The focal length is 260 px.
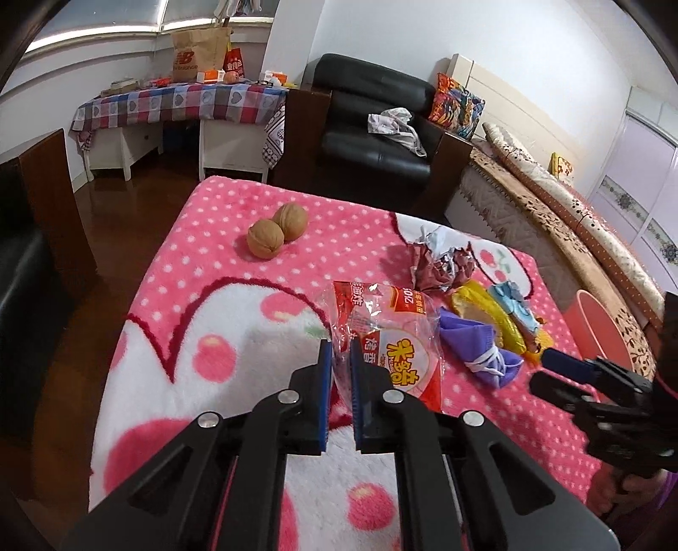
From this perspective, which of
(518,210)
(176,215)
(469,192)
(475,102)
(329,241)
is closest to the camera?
(329,241)

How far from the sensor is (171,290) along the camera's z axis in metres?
0.166

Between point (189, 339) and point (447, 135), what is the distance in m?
1.264

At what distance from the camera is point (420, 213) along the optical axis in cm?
130.7

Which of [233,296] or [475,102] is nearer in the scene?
[233,296]

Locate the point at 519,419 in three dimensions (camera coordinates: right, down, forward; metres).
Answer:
(0.161, 0.126, 0.168)

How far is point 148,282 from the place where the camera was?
161mm

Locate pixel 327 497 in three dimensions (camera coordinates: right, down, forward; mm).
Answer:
(-7, 121, 107)

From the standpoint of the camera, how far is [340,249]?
0.852 feet

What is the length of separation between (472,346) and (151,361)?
23.7 cm

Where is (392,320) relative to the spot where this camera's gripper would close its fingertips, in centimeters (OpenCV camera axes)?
(2.8, -1.3, 0.4)

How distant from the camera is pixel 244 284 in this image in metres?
0.196

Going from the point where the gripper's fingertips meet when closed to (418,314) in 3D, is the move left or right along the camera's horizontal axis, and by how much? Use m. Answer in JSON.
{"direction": "right", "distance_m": 0.044}

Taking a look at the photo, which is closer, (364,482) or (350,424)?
(364,482)

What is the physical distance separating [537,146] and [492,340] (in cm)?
232.3

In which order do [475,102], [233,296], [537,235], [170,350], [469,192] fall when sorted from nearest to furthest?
[170,350]
[233,296]
[537,235]
[469,192]
[475,102]

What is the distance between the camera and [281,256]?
23.1 centimetres

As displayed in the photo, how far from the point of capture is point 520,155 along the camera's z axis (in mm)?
1056

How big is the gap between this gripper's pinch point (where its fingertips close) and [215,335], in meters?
0.090

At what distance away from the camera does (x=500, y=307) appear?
0.224m

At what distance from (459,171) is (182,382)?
1368 mm

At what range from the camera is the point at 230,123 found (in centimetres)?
97.4

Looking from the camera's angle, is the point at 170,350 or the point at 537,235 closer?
the point at 170,350

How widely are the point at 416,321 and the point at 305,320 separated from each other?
0.286 ft

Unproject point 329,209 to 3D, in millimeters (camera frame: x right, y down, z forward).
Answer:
(-12, -79, 290)

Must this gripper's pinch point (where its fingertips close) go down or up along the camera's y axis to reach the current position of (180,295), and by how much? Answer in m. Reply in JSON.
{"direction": "up", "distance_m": 0.023}

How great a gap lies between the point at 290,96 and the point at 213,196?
92.4 centimetres
